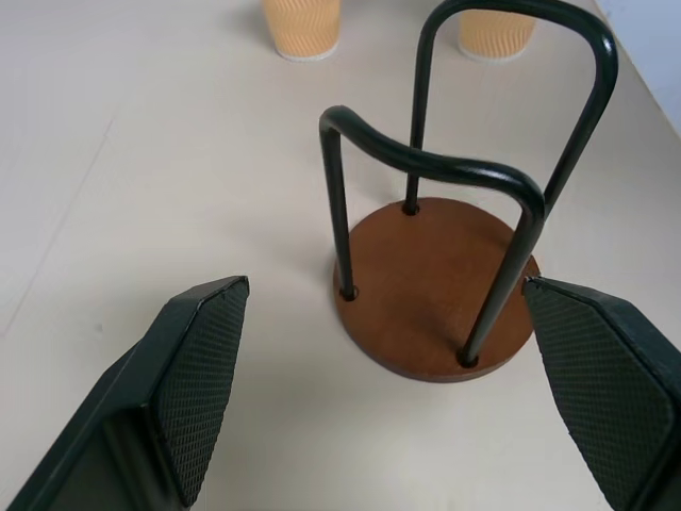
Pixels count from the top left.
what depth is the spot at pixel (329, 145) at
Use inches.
approximately 4.8 in
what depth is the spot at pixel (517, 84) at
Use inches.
approximately 12.0 in
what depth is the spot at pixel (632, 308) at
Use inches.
approximately 2.9 in
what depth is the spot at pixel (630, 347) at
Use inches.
approximately 2.6 in
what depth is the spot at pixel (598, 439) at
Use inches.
approximately 2.9 in
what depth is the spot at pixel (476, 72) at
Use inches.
approximately 12.4 in
